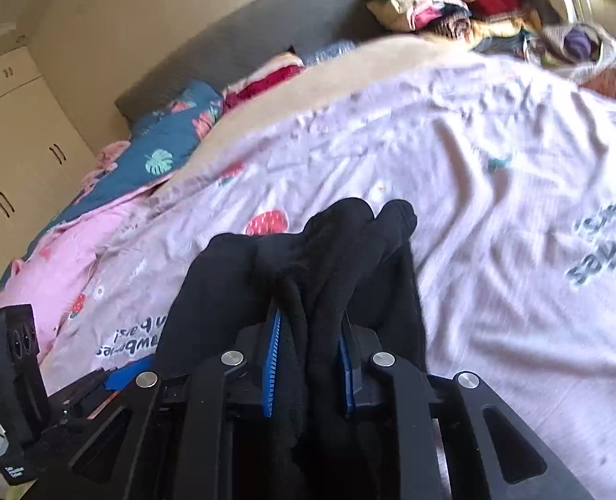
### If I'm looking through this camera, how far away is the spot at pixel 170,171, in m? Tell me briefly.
0.92 meters from the camera.

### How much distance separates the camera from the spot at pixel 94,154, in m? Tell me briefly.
Looks like 2.11 meters.

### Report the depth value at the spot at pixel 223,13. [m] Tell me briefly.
About 1.42 meters.

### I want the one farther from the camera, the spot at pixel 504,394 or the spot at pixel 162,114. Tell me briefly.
The spot at pixel 162,114 is farther.

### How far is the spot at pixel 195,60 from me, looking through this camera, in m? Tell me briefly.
It's roughly 1.53 meters from the lens.

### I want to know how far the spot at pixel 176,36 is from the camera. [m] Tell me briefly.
That's 1.50 meters.

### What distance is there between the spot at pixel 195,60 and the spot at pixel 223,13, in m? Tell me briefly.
Somewhere around 0.44 meters.

